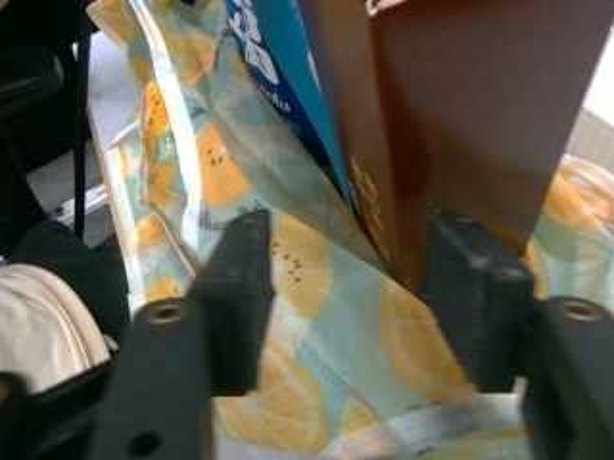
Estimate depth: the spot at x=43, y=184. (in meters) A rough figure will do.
1.40 meters
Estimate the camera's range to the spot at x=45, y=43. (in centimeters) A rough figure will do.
46 centimeters
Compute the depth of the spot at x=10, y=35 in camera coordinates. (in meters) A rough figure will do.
0.44 meters
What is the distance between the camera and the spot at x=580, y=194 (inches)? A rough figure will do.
7 inches
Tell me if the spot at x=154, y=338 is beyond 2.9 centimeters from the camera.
yes
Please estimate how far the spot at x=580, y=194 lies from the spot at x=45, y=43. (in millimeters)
530 millimeters
